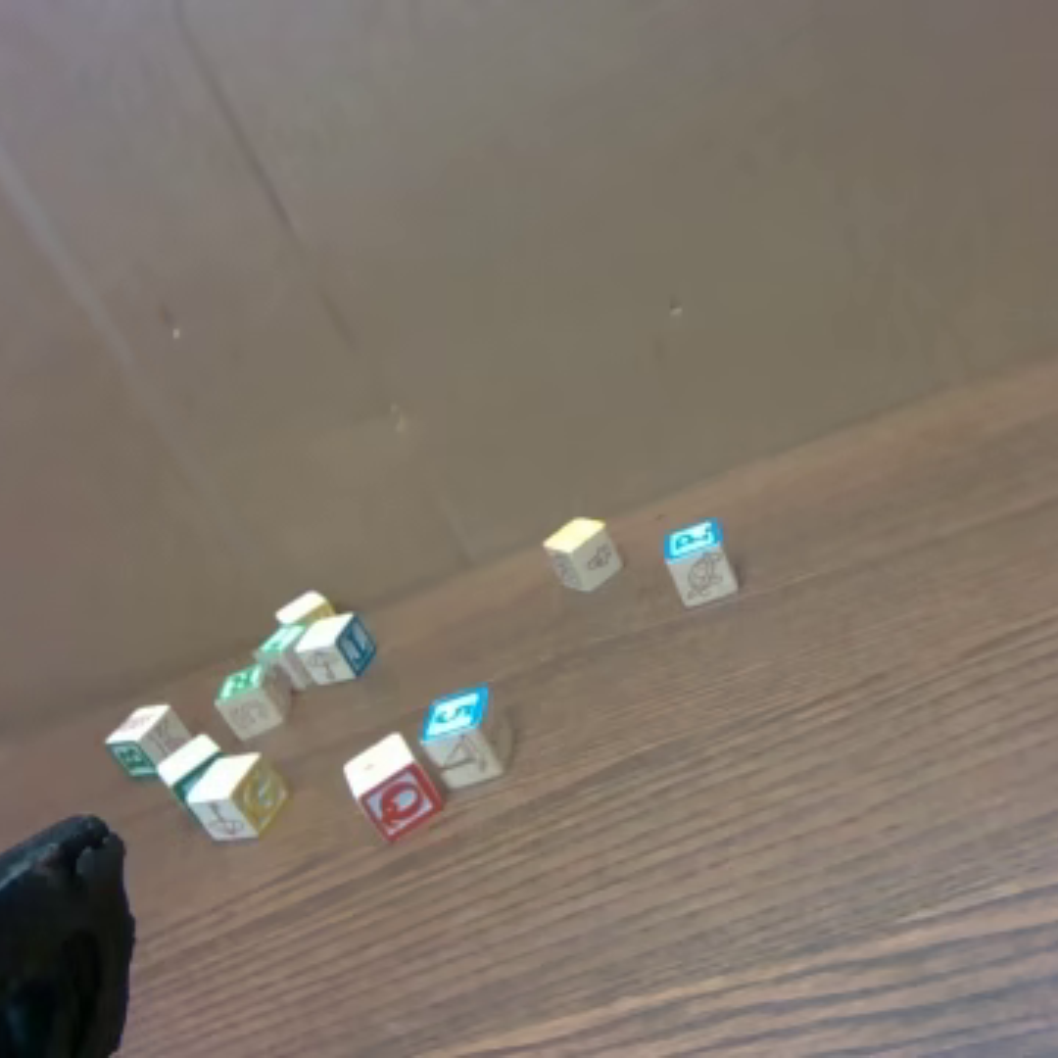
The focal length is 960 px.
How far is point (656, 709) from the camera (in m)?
0.430
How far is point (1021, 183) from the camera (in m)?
0.544
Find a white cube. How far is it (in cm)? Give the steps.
Pixel: (697, 545)
Endpoints: (687, 527), (711, 599)
Apparent size = √((711 − 687)² + (599 − 527)²) = 76 px
Real size ≈ 3.9 cm
Depth = focal length × real size ÷ apparent size = 960 × 3.9 ÷ 76 = 49.3 cm
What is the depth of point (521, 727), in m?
0.461
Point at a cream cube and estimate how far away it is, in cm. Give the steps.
Pixel: (239, 794)
Endpoints: (206, 829), (268, 767)
Apparent size = √((268 − 206)² + (829 − 767)²) = 88 px
Real size ≈ 4.2 cm
Depth = focal length × real size ÷ apparent size = 960 × 4.2 ÷ 88 = 45.8 cm
